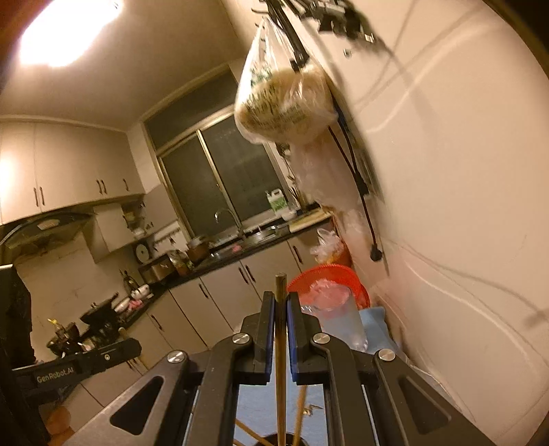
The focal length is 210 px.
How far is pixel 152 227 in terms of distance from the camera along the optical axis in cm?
202.0

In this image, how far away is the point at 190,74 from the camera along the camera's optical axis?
1477 mm

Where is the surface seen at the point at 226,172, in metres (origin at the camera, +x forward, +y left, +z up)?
(1.960, 0.503, 0.691)

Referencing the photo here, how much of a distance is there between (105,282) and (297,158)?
6.326 feet

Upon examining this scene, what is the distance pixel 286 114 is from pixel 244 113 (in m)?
0.10

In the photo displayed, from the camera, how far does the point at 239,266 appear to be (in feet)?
4.92

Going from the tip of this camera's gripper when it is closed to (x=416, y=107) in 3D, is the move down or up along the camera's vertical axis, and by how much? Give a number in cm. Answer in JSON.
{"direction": "up", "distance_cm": 19.6}

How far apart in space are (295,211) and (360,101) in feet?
4.85

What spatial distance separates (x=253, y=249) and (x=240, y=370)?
4.602ft

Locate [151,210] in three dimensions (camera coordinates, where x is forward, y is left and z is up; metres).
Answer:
(1.972, 1.368, 0.347)

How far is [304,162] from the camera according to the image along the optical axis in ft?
1.82

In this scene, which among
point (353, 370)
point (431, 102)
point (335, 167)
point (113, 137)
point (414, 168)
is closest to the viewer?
point (353, 370)

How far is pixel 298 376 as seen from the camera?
69mm

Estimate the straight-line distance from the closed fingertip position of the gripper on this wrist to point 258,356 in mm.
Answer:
57

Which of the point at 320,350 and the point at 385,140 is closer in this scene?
the point at 320,350

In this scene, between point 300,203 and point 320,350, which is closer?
point 320,350

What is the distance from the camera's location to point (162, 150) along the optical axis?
6.192 ft

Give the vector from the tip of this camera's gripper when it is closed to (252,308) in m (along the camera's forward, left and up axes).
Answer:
(1.460, 0.197, -0.477)

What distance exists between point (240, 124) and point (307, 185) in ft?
0.81

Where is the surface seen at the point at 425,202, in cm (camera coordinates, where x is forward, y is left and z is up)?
(25.5, -22.1, 5.9)

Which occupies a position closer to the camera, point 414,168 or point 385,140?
point 414,168

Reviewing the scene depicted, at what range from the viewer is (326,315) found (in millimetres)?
362

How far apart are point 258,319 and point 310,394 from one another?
35.8 cm

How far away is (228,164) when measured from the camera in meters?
1.94

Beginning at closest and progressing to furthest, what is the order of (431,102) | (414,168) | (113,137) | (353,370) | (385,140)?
(353,370) < (431,102) < (414,168) < (385,140) < (113,137)

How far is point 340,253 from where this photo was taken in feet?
3.92

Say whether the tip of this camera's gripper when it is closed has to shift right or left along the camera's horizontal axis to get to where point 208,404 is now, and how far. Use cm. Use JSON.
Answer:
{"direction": "left", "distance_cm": 2.2}
